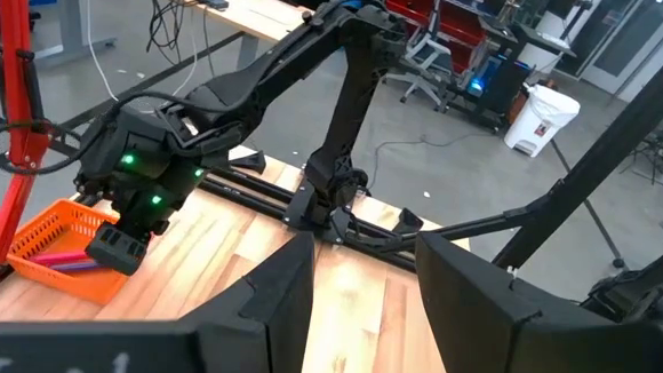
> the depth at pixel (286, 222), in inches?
28.0 inches from the camera.
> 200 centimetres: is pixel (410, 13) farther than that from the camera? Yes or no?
yes
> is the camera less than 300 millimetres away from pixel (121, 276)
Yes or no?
no
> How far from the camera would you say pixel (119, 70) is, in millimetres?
Somewhere near 2587 millimetres.
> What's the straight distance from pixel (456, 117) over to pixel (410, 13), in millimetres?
Close to 1293 millimetres.
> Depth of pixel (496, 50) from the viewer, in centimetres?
It's roughly 376.1 centimetres from the lens.
